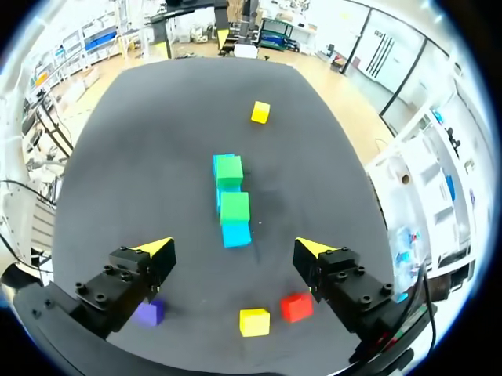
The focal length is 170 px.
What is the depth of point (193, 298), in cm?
16.6
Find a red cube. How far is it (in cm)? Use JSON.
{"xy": [296, 309], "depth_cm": 14.9}
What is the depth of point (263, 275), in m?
0.193
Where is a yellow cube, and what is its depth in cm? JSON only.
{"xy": [262, 109], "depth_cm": 29.8}
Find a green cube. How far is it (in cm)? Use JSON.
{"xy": [234, 211], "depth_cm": 16.8}
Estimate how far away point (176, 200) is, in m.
0.225
